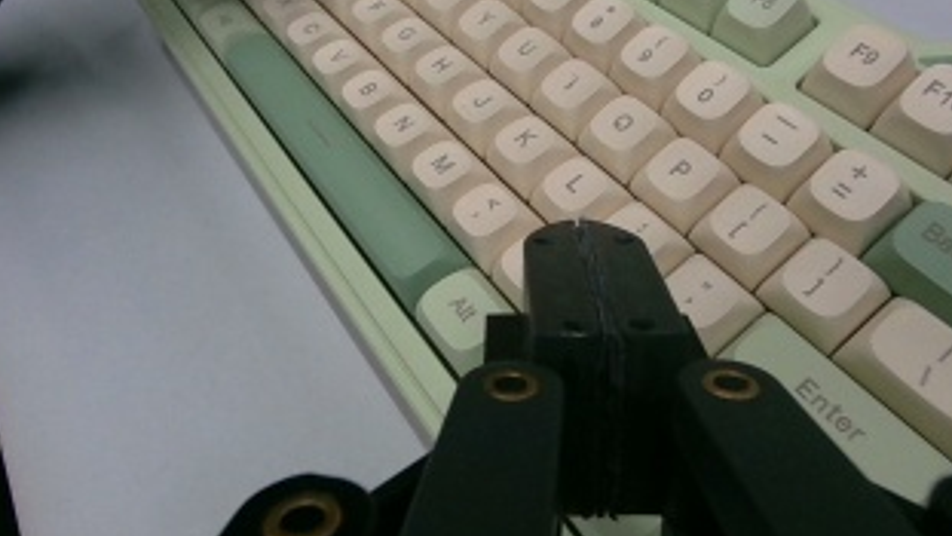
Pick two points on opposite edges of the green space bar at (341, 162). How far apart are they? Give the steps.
True size ≈ 1.6 cm
Edges: (314, 184), (365, 145)
Size in pixels = sqrt((365 - 314)^2 + (184 - 145)^2) = 64 px
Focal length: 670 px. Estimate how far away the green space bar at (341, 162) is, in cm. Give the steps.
Depth = focal length * true size / size in pixels = 670 * 1.6 / 64 = 16.8 cm
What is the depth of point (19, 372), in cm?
19.1
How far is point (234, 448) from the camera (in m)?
0.165
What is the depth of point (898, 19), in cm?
19.7
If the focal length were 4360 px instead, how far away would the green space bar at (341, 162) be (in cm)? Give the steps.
Depth = focal length * true size / size in pixels = 4360 * 1.6 / 64 = 109.0 cm
